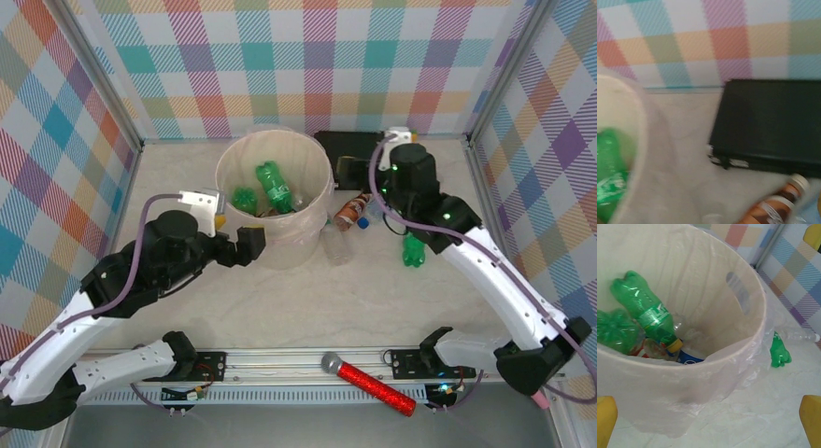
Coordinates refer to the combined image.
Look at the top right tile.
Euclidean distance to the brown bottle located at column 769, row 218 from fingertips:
31 cm
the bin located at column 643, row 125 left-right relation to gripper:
Left
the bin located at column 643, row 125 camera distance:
21 cm
